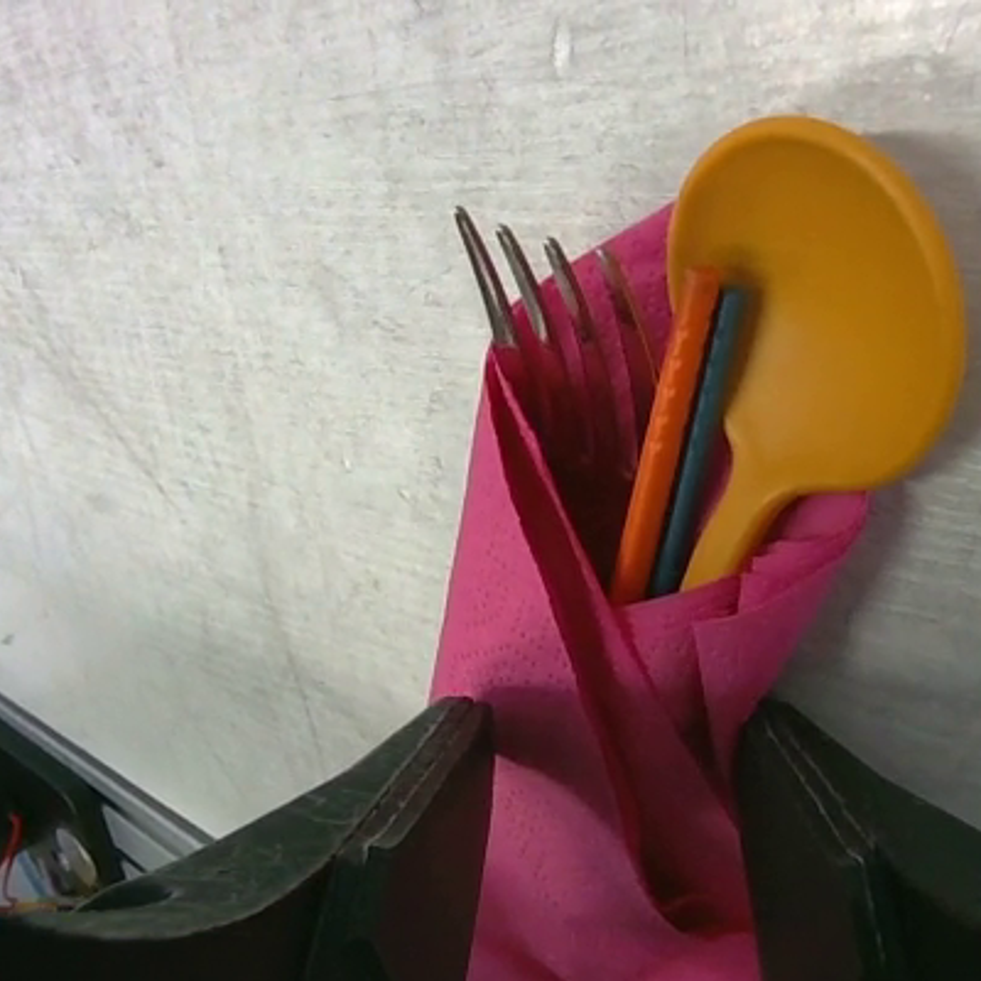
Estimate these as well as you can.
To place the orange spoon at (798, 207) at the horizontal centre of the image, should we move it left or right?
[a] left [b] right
[a] left
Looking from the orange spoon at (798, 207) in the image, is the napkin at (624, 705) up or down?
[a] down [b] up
[a] down
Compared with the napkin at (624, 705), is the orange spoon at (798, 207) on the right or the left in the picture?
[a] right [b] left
[a] right
